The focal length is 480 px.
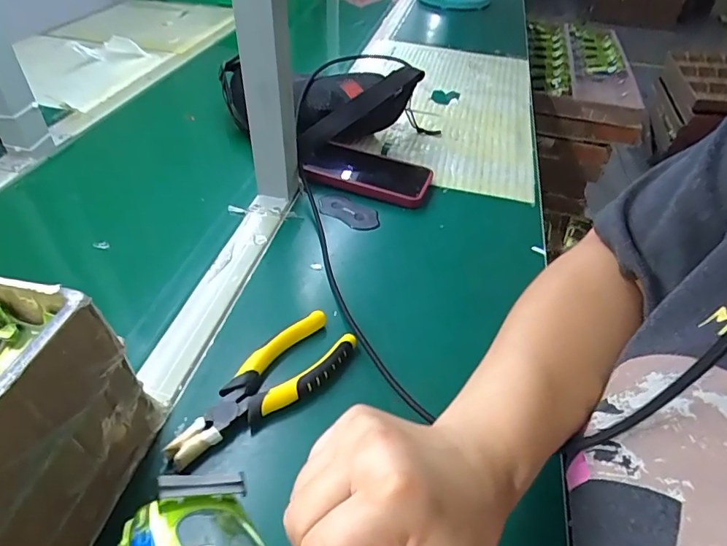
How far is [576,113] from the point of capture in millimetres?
1086

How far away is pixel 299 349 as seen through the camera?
1.395ft

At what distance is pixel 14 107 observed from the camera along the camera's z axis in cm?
55.7

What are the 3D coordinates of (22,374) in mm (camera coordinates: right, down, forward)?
(-152, 45, 212)

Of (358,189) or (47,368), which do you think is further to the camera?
(358,189)

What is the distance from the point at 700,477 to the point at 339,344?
10.22 inches

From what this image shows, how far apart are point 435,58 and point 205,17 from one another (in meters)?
0.503

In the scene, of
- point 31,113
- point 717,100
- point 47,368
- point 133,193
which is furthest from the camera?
point 717,100

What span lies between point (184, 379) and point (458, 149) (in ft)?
1.610

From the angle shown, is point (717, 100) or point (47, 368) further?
point (717, 100)

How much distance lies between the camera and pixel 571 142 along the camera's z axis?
3.784 feet

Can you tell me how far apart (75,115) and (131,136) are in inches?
3.86

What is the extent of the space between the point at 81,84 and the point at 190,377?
0.627 meters

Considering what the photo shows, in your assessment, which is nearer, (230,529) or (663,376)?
(230,529)

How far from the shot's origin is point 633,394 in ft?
0.801

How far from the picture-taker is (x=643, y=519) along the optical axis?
222mm

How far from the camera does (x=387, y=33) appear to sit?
1058mm

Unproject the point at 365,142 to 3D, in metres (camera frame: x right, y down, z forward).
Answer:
(0.003, -0.188, 0.686)

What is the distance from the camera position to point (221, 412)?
354mm

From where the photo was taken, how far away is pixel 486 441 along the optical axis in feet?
0.770

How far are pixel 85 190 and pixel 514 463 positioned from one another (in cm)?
67.2

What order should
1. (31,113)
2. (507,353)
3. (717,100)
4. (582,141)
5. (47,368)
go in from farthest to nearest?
1. (717,100)
2. (582,141)
3. (31,113)
4. (507,353)
5. (47,368)

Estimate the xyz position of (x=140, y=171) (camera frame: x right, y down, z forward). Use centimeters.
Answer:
(-31.5, -14.3, 67.2)
